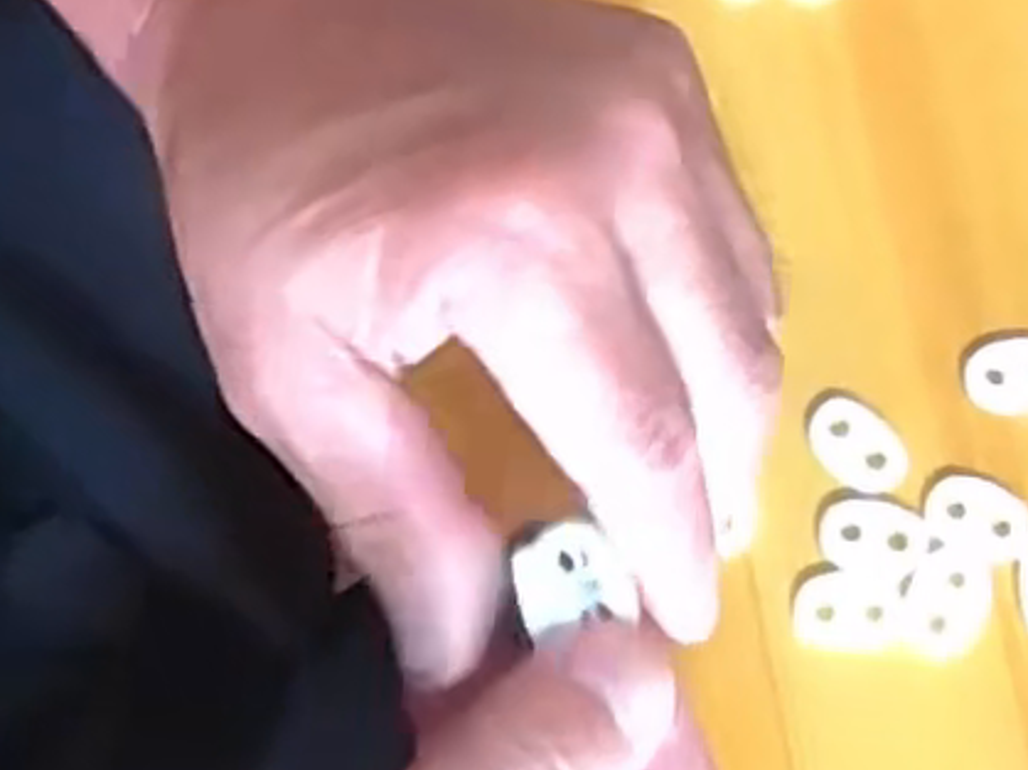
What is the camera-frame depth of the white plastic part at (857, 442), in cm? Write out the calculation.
Edge pixels: (808, 442), (903, 442)
Physical size across the view ≈ 2.1 cm
Size in pixels = 903 - 808 = 95 px
Focal length ≈ 1570 px
Depth = focal length × physical size / size in pixels = 1570 × 2.1 / 95 = 34.7 cm
